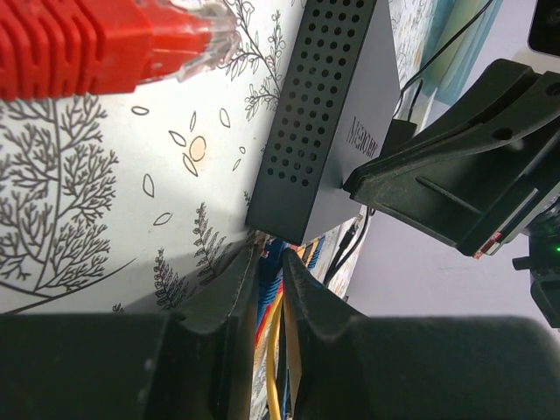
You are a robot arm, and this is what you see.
When you look at this photo, can you tell me which of the two, point x=422, y=59 or point x=95, y=262, is positioned farther away from the camera that took it?
[1] point x=95, y=262
[2] point x=422, y=59
2
When you look at this photo, can you tell me which of the two, point x=544, y=234 or point x=487, y=241, is positioned farther away from the camera that took it?
[1] point x=487, y=241
[2] point x=544, y=234
2
When you look at this photo, can you tell me which of the two, point x=548, y=277 or point x=223, y=336, is positioned farther away from the camera that took it?
[1] point x=548, y=277
[2] point x=223, y=336
1
Tell me the distance from the viewpoint to point x=416, y=27.
[1] 13.7 cm
[2] 23.8 cm
[3] 41.4 cm
[4] 72.1 cm
3
How far are point x=487, y=241 and point x=548, y=277 from each other?
[1] 42.4 cm
[2] 21.5 cm
[3] 5.5 cm
[4] 10.9 cm
4
Judging from the image, how far is point x=416, y=27 from point x=544, y=234?
[1] 29.2 cm
[2] 13.4 cm
1
What is the Euclidean distance between point x=95, y=262 and point x=223, y=336?
[1] 4.0 cm
[2] 8.6 cm
[3] 1.8 cm
1
